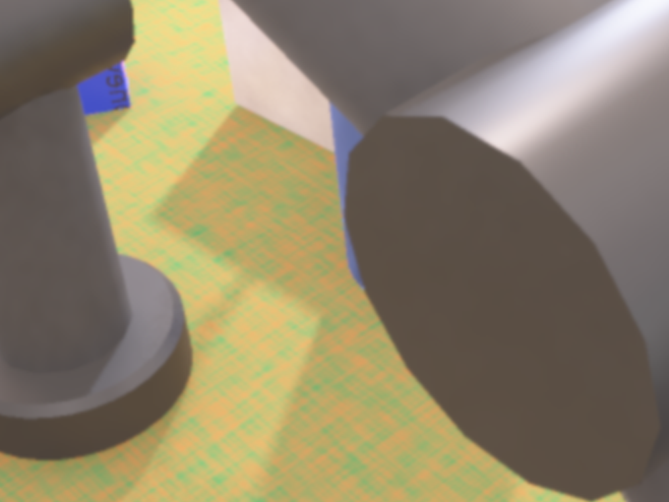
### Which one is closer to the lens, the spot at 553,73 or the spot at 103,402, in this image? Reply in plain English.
Of the spot at 103,402 and the spot at 553,73, the one nearer the lens is the spot at 553,73.

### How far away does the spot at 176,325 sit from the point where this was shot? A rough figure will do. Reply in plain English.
The z-distance from the camera to the spot at 176,325 is 72 centimetres.

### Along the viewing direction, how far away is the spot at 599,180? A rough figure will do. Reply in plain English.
The spot at 599,180 is at a depth of 26 centimetres.

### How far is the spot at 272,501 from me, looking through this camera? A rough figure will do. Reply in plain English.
Along the camera's viewing axis, the spot at 272,501 is 68 centimetres out.

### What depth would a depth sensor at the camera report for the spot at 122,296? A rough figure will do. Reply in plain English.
The estimated depth of the spot at 122,296 from the camera is 71 centimetres.

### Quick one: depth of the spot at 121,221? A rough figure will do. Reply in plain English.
The distance from the camera to the spot at 121,221 is 83 centimetres.

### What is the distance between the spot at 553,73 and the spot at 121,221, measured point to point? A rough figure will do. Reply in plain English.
From the spot at 553,73 to the spot at 121,221 it is 57 centimetres.

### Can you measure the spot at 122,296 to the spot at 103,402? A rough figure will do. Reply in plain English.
Between the spot at 122,296 and the spot at 103,402, the distance is 5 centimetres.

